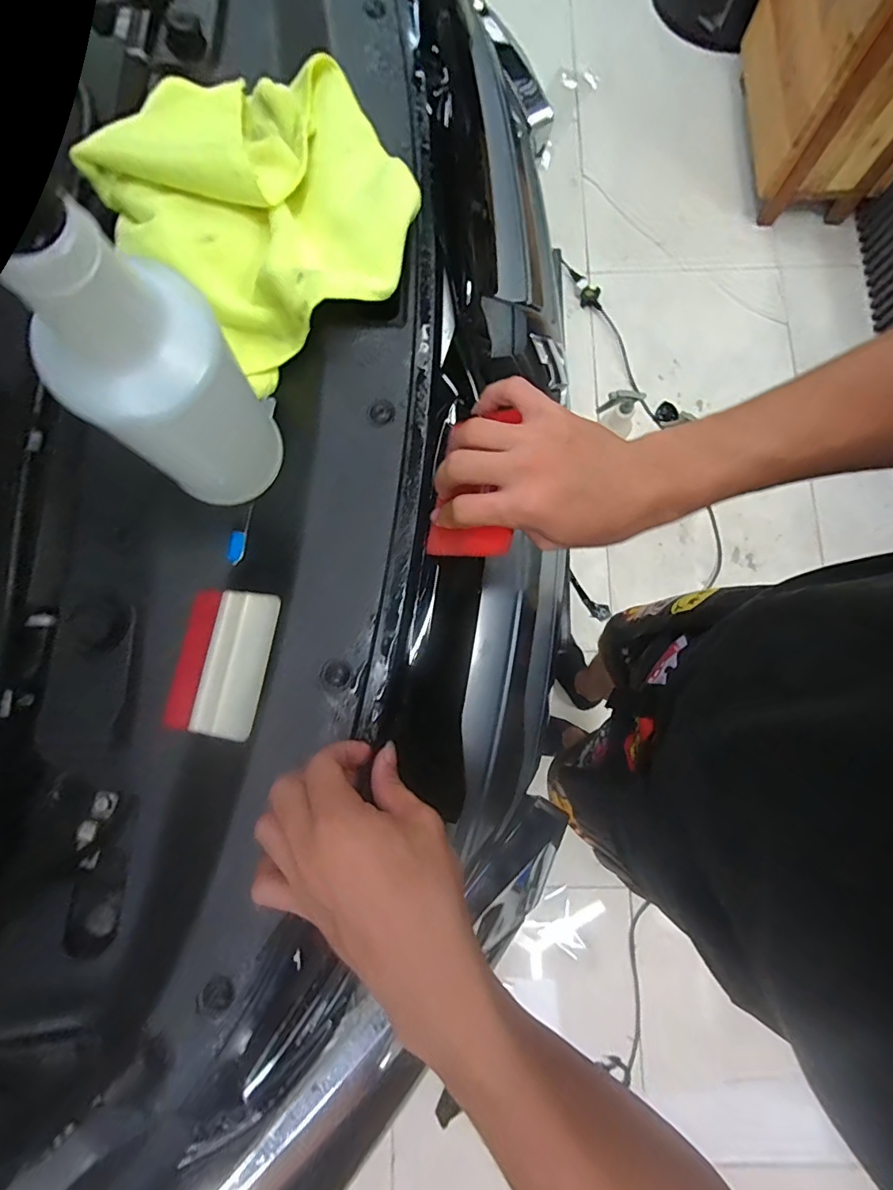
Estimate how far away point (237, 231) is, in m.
0.373
